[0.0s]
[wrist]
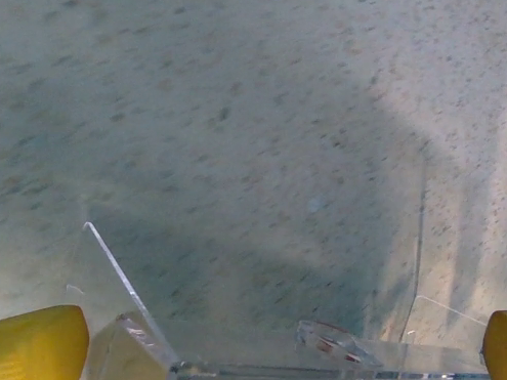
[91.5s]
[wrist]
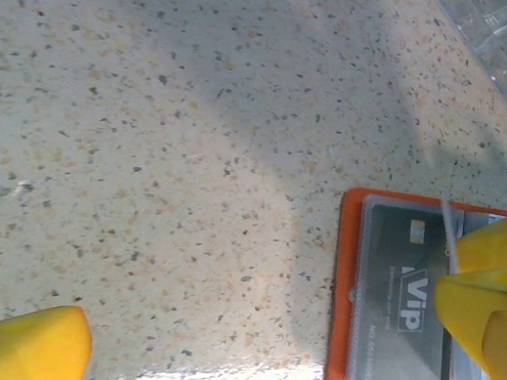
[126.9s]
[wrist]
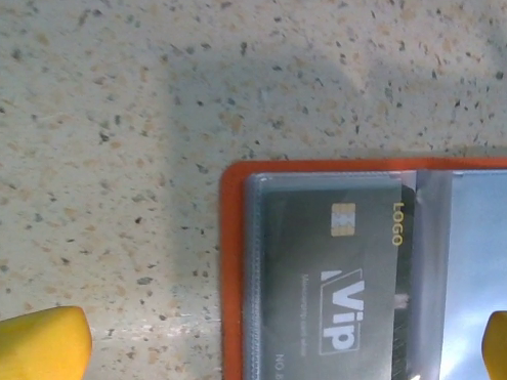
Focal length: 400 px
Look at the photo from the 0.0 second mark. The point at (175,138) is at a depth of 15.6 cm.
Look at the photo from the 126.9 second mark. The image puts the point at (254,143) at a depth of 13.5 cm.
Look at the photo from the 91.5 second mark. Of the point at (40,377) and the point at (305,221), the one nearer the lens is the point at (40,377).
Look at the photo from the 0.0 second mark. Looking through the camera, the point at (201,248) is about 16.9 cm away.
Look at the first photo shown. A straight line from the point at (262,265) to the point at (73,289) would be 7.8 cm long.
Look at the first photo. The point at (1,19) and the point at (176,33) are 5.4 cm apart.
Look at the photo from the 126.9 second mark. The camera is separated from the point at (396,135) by 14.6 cm.
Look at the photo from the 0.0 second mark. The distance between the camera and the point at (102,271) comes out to 15.1 cm.
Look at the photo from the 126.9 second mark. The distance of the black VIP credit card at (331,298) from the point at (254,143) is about 5.9 cm.
